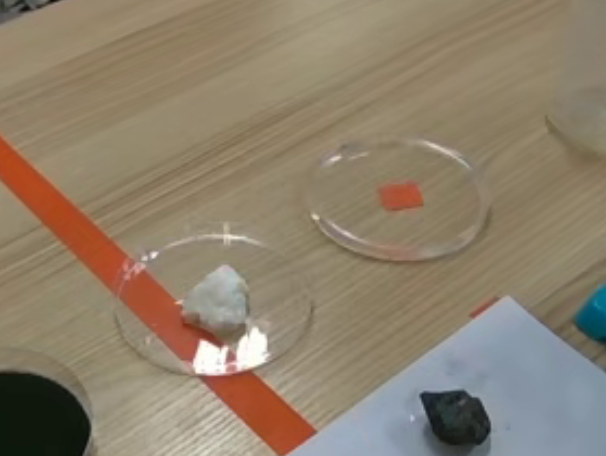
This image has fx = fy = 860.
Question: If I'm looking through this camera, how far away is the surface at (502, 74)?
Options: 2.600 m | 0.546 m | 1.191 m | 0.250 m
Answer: 0.546 m

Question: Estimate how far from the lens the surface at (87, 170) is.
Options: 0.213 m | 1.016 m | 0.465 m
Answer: 0.465 m

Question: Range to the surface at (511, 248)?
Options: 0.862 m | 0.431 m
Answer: 0.431 m

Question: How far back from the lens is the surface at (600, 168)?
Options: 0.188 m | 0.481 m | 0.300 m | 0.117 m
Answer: 0.481 m

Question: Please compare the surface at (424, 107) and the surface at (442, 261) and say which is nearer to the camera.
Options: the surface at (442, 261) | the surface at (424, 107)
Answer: the surface at (442, 261)

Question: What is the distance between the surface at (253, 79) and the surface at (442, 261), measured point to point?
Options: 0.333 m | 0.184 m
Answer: 0.184 m

